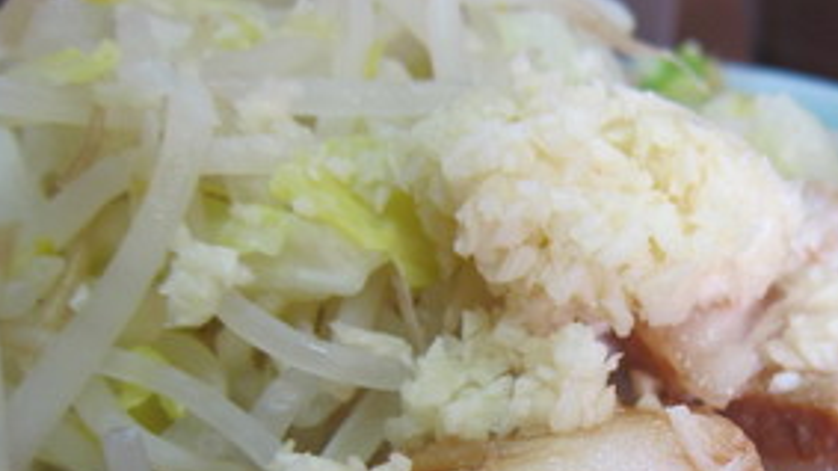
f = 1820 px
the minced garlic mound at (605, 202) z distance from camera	223 millimeters.
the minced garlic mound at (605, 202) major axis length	46 millimeters.
